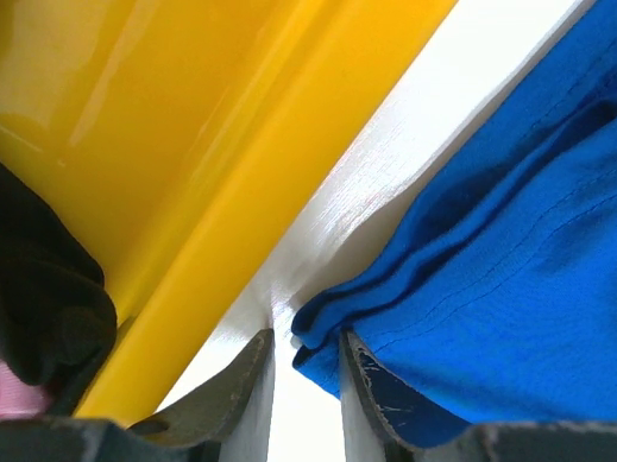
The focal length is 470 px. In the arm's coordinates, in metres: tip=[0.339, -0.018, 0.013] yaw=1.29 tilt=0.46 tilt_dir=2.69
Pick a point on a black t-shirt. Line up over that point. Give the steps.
Black t-shirt: pixel (10, 285)
Where the gripper would land: (304, 339)
Error right in the picture: about -0.061 m
Error up in the picture: about 0.041 m
Picture right, in the arm's axes = (cos(yaw), sin(yaw)) = (cos(1.29), sin(1.29)) = (0.277, 0.961)
Picture up, in the arm's axes = (-sin(yaw), cos(yaw)) = (-0.961, 0.277)
Move = error right * picture right + error up * picture up = -0.061 * (0.277, 0.961) + 0.041 * (-0.961, 0.277) = (-0.056, -0.047) m
Goal = tip + move = (0.339, -0.018) + (-0.056, -0.047) = (0.283, -0.065) m
Length of the move = sqrt((-0.056)^2 + (-0.047)^2) = 0.073 m
Lined up to begin with (within 0.02 m)? 0.073 >= 0.02, so no
